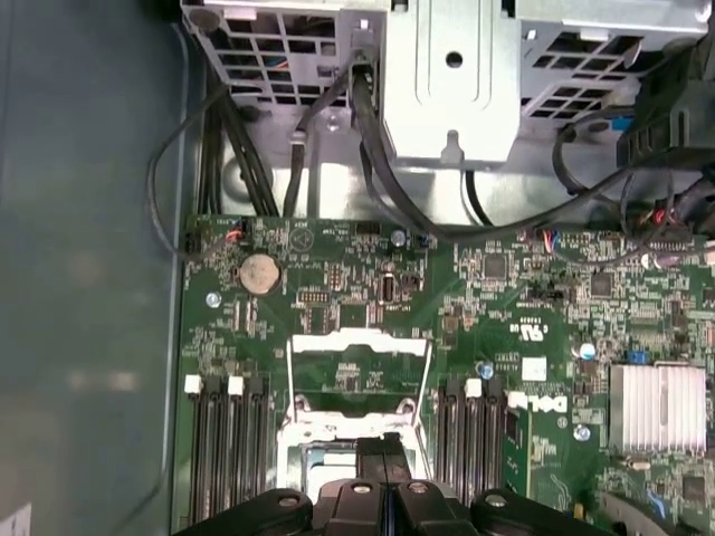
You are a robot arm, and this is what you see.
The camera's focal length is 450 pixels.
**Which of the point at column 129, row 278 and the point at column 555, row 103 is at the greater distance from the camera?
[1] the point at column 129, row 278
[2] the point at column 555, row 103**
[2] the point at column 555, row 103

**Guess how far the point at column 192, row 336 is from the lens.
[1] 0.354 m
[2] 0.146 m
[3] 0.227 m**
[3] 0.227 m

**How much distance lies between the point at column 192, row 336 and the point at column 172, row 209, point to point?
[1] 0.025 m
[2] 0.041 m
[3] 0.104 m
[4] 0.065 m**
[4] 0.065 m

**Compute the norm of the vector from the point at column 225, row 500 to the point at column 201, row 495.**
0.012 m.

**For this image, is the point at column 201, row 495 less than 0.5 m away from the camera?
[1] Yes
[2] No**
[1] Yes

